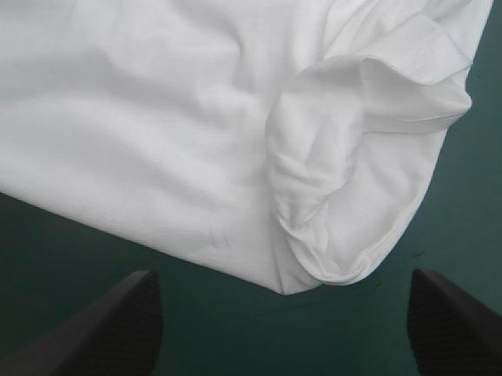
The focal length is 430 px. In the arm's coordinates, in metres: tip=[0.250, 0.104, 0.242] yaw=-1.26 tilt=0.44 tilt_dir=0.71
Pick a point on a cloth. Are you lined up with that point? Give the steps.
Cloth: pixel (254, 139)
Where the gripper would land: (320, 250)
Offset right in the picture ≈ -0.045 m
Offset up in the picture ≈ 0.071 m
Picture right, in the arm's axes = (cos(yaw), sin(yaw)) = (cos(-1.26), sin(-1.26)) = (0.306, -0.952)
Picture up, in the arm's axes = (-sin(yaw), cos(yaw)) = (0.952, 0.306)
Move = offset right · picture right + offset up · picture up = -0.045 · (0.306, -0.952) + 0.071 · (0.952, 0.306) = (0.054, 0.065) m
Target = tip + move = (0.250, 0.104) + (0.054, 0.065) = (0.304, 0.169) m
Length of the move = √(0.054² + 0.065²) = 0.085 m
Lined up (within 0.02 m)? 0.085 ≥ 0.02, so no
